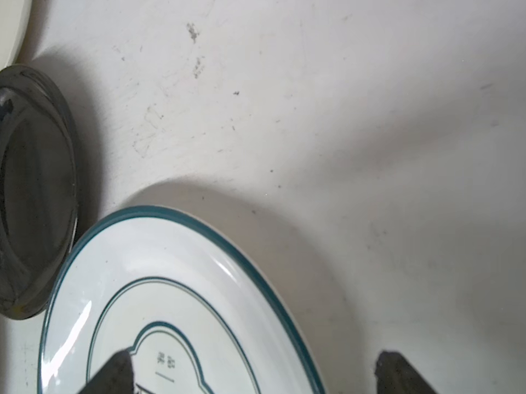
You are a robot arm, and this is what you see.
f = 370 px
Is the black plate at [20, 186] less than 500mm from the gripper's fingertips? Answer yes or no. yes
Determine the axial distance between the fingertips and the flower-marked cream plate at [159, 291]. ~69mm
The flower-marked cream plate at [159, 291], relative to the gripper: left side or right side? left
